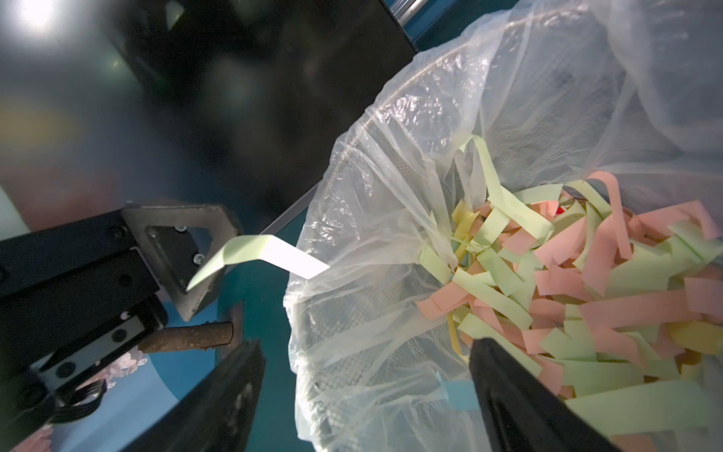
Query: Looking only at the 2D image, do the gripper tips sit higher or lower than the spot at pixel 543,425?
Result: Higher
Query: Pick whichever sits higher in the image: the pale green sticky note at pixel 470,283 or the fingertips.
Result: The pale green sticky note at pixel 470,283
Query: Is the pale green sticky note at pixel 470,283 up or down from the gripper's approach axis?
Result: Down
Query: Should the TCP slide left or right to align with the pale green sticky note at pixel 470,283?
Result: Right
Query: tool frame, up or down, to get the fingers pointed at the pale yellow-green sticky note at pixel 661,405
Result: Down
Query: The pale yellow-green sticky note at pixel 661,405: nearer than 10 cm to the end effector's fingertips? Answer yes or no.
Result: No
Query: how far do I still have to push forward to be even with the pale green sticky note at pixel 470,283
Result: ~14 cm
